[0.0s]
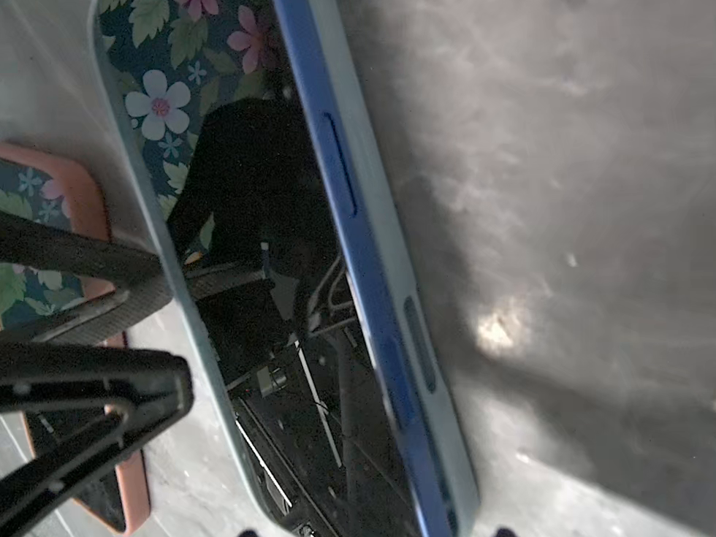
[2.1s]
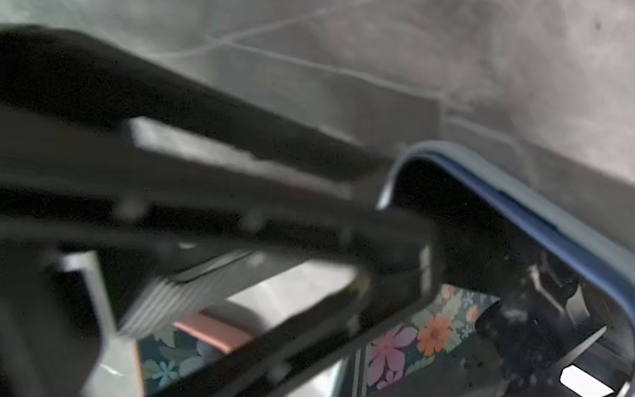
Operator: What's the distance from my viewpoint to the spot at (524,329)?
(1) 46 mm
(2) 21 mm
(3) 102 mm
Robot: 3
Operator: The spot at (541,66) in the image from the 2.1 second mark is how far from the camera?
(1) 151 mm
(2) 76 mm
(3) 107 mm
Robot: 3
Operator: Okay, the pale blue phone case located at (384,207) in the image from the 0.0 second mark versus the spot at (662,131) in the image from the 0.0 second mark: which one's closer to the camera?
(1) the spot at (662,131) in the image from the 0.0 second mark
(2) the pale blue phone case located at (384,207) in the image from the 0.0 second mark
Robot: 1
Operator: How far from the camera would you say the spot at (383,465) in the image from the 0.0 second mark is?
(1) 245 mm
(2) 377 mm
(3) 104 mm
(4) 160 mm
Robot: 3
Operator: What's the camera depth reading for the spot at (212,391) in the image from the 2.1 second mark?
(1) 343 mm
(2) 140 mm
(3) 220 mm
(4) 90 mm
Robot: 4
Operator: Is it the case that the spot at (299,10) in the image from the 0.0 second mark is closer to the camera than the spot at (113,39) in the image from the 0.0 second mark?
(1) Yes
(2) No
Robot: 1
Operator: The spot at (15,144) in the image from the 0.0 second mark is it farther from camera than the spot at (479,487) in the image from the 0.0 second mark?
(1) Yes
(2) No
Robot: 1
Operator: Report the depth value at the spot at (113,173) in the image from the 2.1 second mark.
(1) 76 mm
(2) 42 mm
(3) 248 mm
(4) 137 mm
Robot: 1
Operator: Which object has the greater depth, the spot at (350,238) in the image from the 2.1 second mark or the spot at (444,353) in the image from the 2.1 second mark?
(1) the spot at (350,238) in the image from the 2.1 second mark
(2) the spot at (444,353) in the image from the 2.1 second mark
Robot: 2
